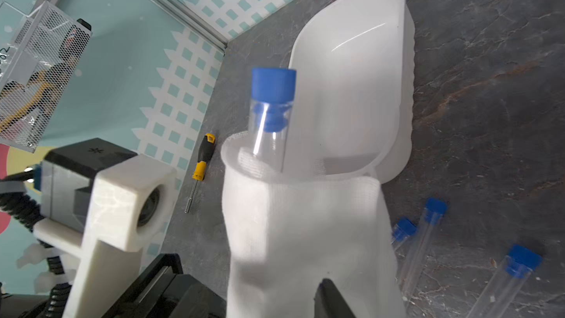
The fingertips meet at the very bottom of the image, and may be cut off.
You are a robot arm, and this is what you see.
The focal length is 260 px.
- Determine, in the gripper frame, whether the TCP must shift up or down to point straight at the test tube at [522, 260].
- Down
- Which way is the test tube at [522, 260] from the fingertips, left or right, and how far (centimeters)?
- Right: 19.1 centimeters
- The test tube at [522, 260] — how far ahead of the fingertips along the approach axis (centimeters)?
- 7.7 centimeters
